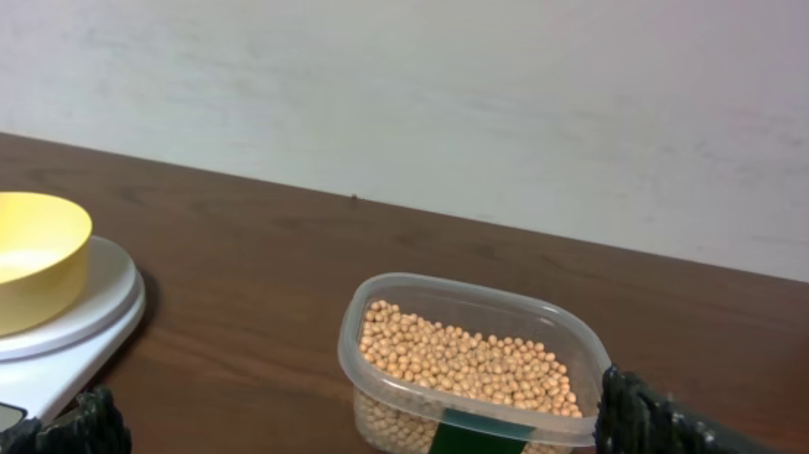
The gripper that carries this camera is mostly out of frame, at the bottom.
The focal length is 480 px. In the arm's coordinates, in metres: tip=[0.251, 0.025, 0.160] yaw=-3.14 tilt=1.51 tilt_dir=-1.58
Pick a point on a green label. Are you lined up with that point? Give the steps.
Green label: at (479, 450)
Spot straight below the gripper: below the image
Gap right in the image ≈ 0.088 m
Gap up in the image ≈ 0.113 m
Image right, in the arm's axes = (cos(yaw), sin(yaw)) = (cos(-3.14), sin(-3.14)) = (-1.000, -0.002)
Image up, in the arm's axes = (-sin(yaw), cos(yaw)) = (0.002, -1.000)
Move = gap right × image right + gap up × image up = 0.088 × (-1.000, -0.002) + 0.113 × (0.002, -1.000) = (-0.088, -0.113) m
Goal = tip + move = (0.251, 0.025) + (-0.088, -0.113) = (0.163, -0.088) m
Distance to move = √((-0.088)² + (-0.113)²) = 0.143 m
Lined up (within 0.02 m)? 0.143 ≥ 0.02, so no
